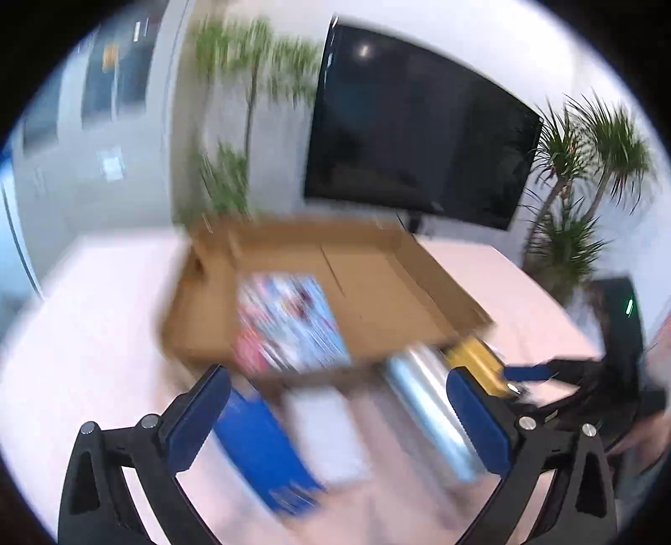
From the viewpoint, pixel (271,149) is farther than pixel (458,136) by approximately 0.166 m.
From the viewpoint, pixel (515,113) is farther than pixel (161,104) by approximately 0.278 m.
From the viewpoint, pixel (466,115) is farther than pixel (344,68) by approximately 0.136 m.
